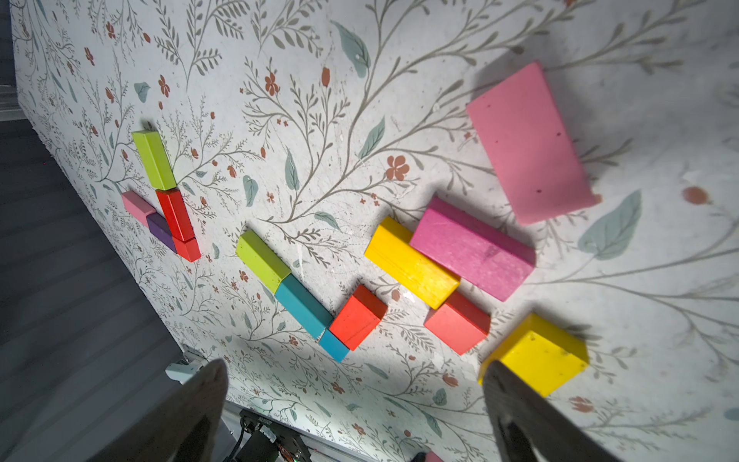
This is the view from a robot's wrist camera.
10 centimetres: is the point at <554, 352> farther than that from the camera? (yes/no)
yes
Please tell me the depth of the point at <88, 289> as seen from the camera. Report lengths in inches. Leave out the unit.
22.3
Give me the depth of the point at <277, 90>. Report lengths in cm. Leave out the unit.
18.3
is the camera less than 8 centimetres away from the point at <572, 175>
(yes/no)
no
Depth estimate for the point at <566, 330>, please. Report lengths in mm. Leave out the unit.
148
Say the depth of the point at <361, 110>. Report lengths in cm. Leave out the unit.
15.8
